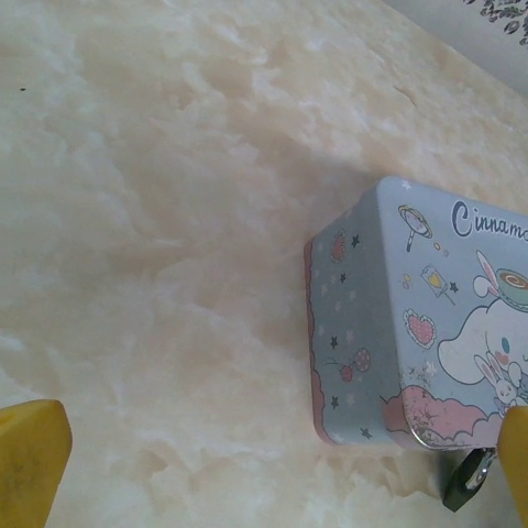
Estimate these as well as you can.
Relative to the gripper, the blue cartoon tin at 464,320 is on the right.
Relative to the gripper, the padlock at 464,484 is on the right.
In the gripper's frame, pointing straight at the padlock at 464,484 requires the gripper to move down.
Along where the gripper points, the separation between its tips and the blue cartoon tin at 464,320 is 10.6cm.
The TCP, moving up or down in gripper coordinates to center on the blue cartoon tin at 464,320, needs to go 4.2cm down.
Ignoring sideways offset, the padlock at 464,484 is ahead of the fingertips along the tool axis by 8.6cm.
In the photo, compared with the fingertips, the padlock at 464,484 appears lower.
